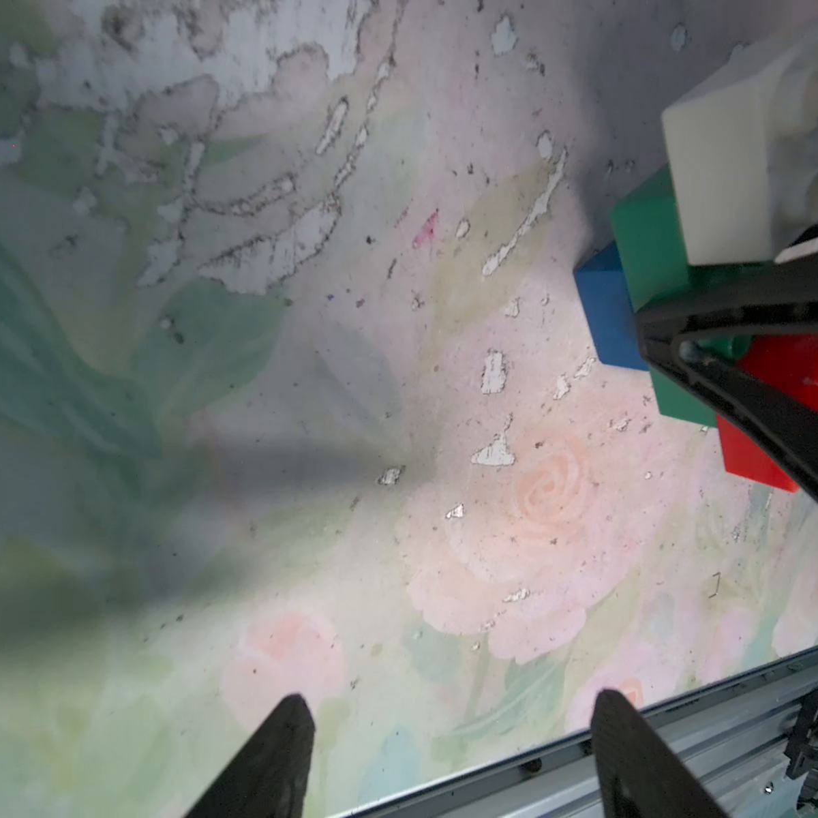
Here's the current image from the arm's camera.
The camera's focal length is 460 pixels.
The distance between the lens and the glossy green bar at (650, 240) is 116 mm.
The distance between the lens and the blue brick at (600, 304) is 140 mm.
The distance between the lens and the red brick at (804, 382) is 116 mm.
In image space, the end effector points at the glossy green bar at (650, 240) after moving up.
To aim the arm at the red brick at (804, 382), jog it 89 mm to the right and 47 mm up.
